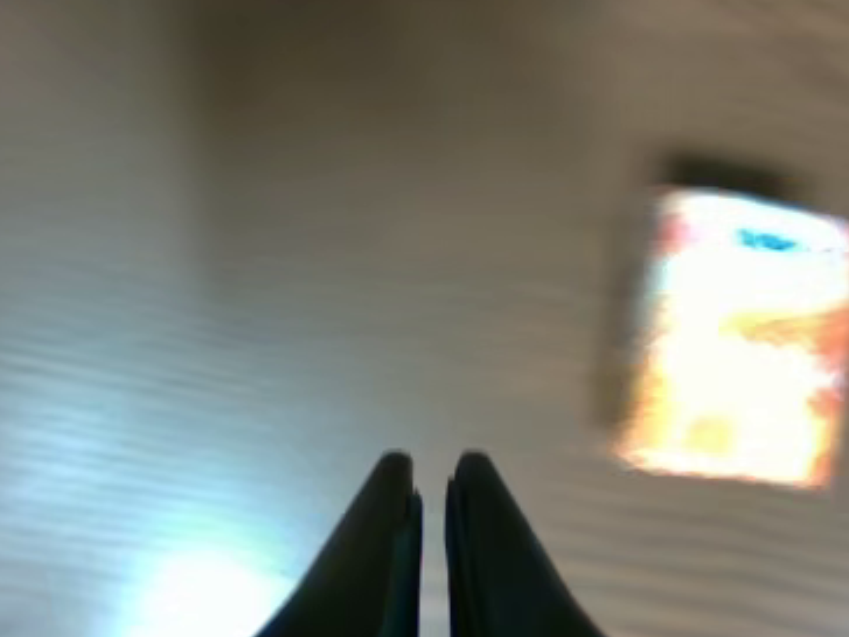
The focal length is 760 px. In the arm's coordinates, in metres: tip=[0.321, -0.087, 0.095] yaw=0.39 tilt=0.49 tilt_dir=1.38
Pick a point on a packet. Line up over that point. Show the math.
Packet: at (759, 267)
Going straight down, the gripper lands at: (305, 333)
Offset right in the image ~ 0.119 m
Offset up in the image ~ 0.017 m
Image right, in the arm's axes = (cos(yaw), sin(yaw)) = (cos(0.39), sin(0.39)) = (0.925, 0.380)
Image up, in the arm's axes = (-sin(yaw), cos(yaw)) = (-0.380, 0.925)
Move = offset right * image right + offset up * image up = 0.119 * (0.925, 0.380) + 0.017 * (-0.380, 0.925) = (0.104, 0.061) m
Goal = tip + move = (0.321, -0.087) + (0.104, 0.061) = (0.425, -0.026) m
Distance to move = sqrt(0.104**2 + 0.061**2) = 0.121 m
Lined up before the move (within 0.02 m)? 0.121 >= 0.02, so no
